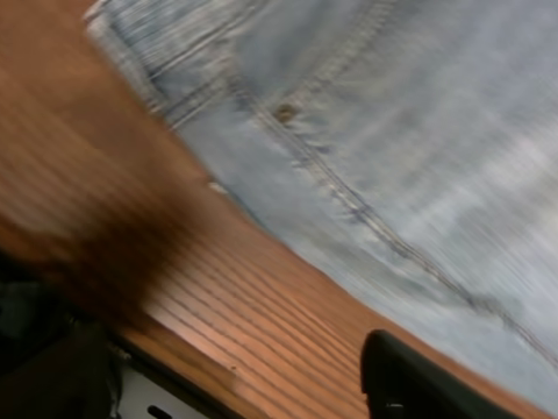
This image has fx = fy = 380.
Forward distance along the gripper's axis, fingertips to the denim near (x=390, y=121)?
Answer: 5.6 in
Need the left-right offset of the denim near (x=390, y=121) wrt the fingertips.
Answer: right by 3.4 in
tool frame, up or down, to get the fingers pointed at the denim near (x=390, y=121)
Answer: up
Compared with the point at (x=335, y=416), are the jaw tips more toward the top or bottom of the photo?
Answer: top
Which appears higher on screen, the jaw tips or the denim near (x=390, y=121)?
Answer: the denim near (x=390, y=121)
